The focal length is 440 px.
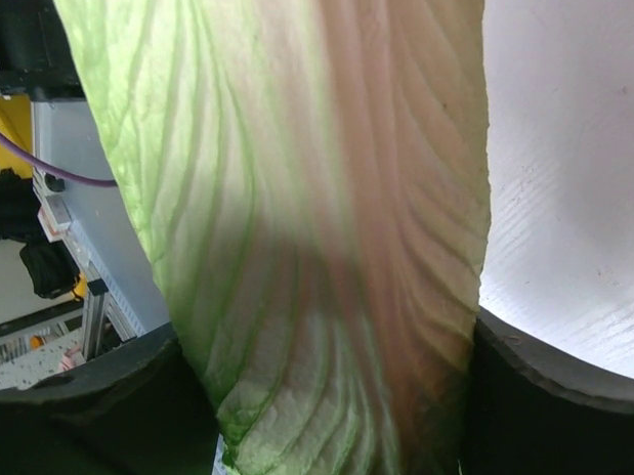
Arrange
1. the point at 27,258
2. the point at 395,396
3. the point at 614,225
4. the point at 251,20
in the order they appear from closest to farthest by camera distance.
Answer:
the point at 251,20, the point at 395,396, the point at 614,225, the point at 27,258

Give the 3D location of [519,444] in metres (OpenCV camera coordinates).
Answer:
(0.036, 0.037, 0.075)

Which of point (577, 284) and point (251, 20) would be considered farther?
point (577, 284)

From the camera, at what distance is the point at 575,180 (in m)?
0.216

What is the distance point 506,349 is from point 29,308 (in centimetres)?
283.4

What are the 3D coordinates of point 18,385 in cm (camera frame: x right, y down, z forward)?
(-148.9, 73.9, 225.0)

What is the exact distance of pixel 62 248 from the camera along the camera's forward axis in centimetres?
233.0

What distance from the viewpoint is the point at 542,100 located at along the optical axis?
21.7 centimetres

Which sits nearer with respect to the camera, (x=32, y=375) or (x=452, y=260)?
(x=452, y=260)

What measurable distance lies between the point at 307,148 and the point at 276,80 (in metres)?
0.012

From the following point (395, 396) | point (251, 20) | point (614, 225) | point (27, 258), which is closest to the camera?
point (251, 20)

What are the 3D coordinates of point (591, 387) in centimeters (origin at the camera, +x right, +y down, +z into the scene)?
(4.1, 2.2, 6.3)

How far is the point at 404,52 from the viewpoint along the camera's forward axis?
7.2 cm

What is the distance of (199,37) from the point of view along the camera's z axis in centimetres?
7.0

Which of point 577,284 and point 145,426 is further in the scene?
point 577,284

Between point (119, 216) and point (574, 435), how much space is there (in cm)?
66.8

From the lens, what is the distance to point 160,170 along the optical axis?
0.082 metres

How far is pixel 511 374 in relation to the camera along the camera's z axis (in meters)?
0.079

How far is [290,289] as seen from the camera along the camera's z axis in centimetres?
8.2

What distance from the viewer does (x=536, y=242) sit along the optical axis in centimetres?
23.8

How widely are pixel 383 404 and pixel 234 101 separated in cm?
6.3

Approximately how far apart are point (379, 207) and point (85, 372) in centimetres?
6.0
